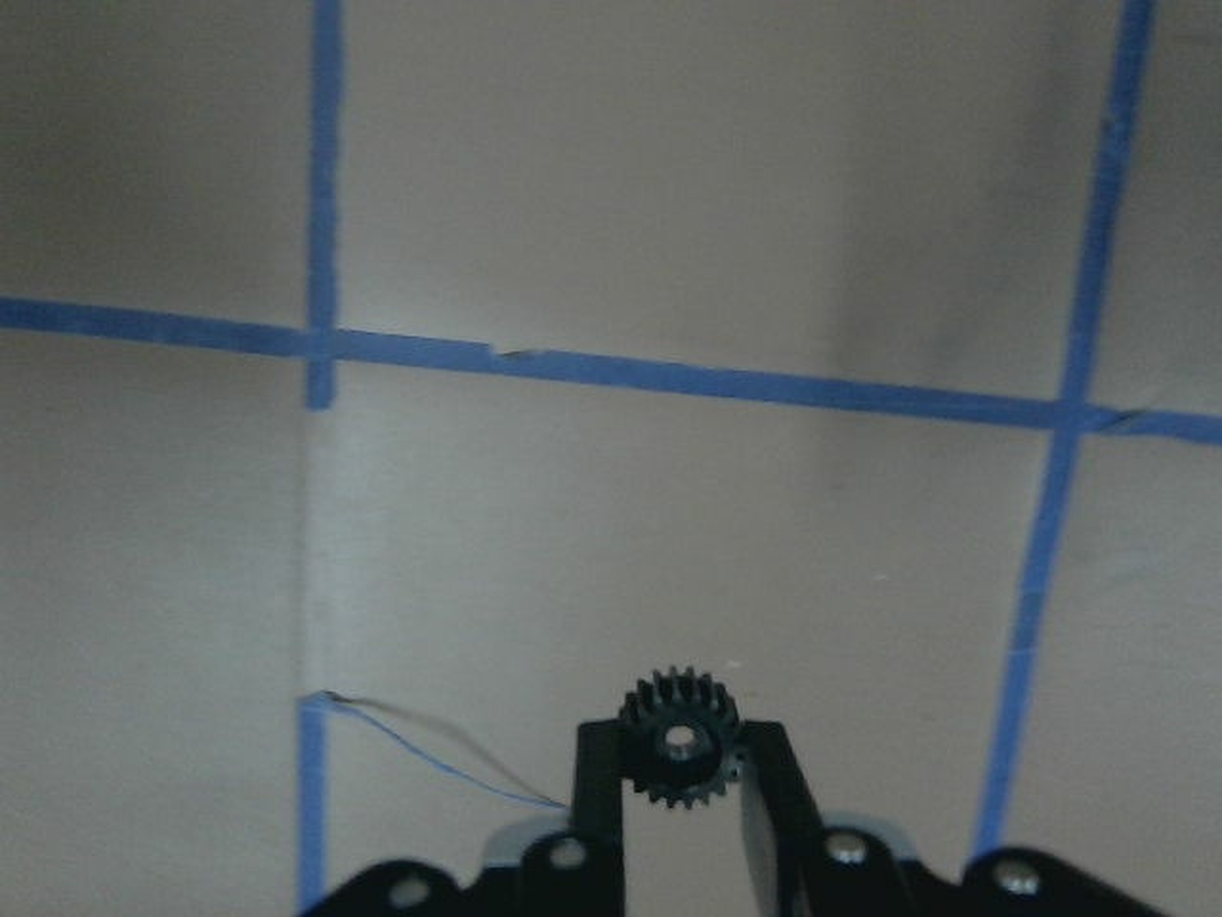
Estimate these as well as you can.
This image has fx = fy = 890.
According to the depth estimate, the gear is 154 mm from the camera.
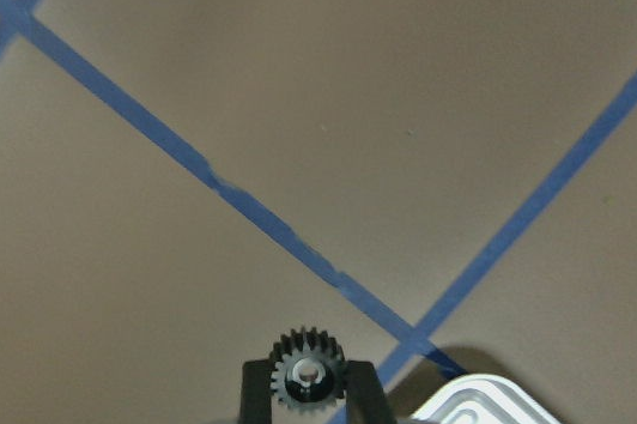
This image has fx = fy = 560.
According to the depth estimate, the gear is 156 mm from the camera.
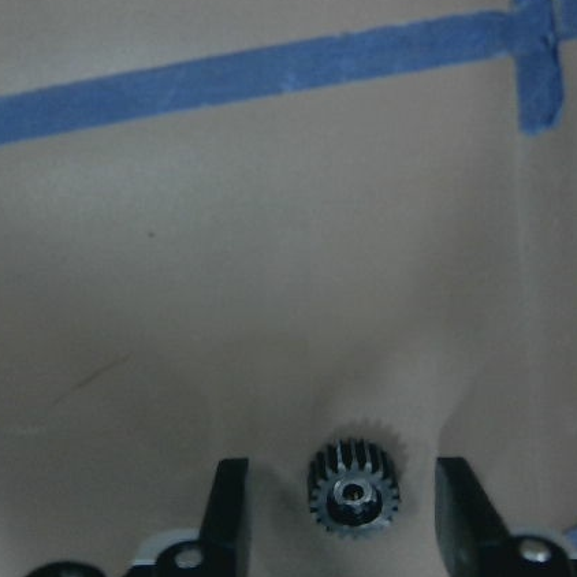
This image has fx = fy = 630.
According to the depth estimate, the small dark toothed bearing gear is 152 mm from the camera.
